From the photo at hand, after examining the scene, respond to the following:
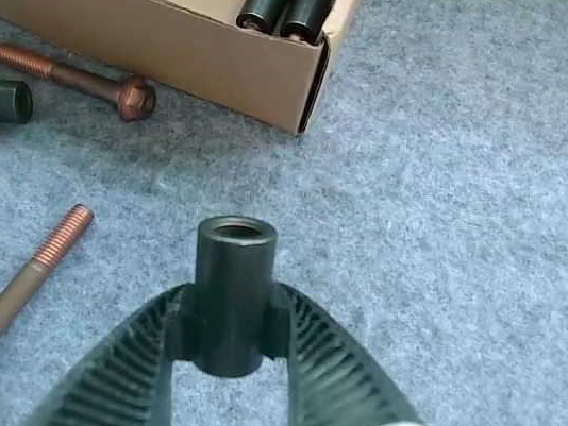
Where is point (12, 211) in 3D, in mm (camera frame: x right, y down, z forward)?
(-115, 0, 204)

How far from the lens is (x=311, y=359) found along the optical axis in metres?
0.096

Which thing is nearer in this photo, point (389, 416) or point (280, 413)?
point (389, 416)

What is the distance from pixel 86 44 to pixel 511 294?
0.704 feet

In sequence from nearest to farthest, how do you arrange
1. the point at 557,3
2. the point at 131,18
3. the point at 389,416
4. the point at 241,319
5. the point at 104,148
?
the point at 389,416, the point at 241,319, the point at 131,18, the point at 104,148, the point at 557,3

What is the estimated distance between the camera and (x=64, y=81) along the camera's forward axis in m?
0.218

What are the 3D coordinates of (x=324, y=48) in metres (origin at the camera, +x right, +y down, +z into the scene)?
(0.014, -0.057, 0.166)

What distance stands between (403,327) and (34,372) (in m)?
0.145

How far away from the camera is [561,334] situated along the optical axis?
0.202 meters

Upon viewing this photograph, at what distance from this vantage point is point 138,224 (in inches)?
8.15

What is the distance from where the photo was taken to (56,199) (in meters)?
0.208

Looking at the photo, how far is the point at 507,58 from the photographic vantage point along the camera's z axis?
0.253 m

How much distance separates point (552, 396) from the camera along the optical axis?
0.193 metres

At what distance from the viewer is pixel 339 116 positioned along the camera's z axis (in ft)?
0.763

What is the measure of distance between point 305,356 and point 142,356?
1.28 inches

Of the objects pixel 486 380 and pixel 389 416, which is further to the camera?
pixel 486 380

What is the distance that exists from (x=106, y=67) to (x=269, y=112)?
3.19 inches

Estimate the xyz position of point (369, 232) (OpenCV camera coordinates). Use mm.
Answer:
(38, 8, 212)

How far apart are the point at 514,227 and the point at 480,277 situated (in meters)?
0.030

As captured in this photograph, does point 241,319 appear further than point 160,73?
No

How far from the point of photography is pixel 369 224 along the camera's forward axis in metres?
0.213

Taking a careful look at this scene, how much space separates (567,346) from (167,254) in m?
0.172

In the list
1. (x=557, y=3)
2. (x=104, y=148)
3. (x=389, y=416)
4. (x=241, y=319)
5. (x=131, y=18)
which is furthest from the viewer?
(x=557, y=3)
